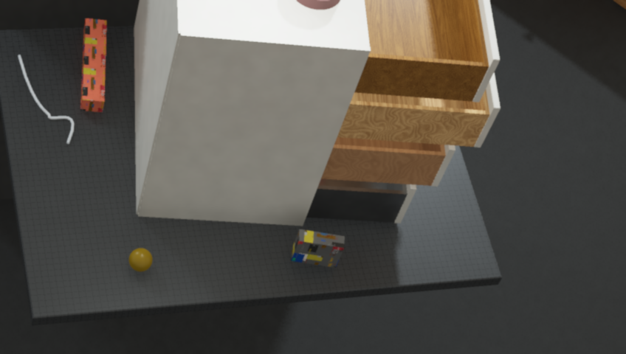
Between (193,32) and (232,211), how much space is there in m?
0.526

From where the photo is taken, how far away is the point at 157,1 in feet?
9.701

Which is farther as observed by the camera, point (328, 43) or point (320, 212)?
point (320, 212)

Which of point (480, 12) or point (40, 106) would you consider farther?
point (40, 106)

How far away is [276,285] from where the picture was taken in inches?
120.21

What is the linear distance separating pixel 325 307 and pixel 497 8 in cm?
115.8

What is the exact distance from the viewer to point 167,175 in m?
2.970

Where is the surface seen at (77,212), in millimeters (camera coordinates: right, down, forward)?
(-439, 65, 3050)

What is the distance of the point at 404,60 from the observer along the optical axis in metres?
2.763

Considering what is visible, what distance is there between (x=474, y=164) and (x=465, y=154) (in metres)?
0.037

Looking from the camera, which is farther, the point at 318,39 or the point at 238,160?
the point at 238,160

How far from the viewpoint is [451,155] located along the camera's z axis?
300.4cm

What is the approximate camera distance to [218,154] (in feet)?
9.599

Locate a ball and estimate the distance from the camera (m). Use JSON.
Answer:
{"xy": [140, 259], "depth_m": 2.974}

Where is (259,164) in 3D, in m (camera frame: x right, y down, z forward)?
(-0.097, -0.022, 2.962)

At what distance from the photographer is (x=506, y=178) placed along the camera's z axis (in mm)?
4282

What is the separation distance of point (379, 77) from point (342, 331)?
124.0 centimetres

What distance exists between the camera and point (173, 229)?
3074 mm
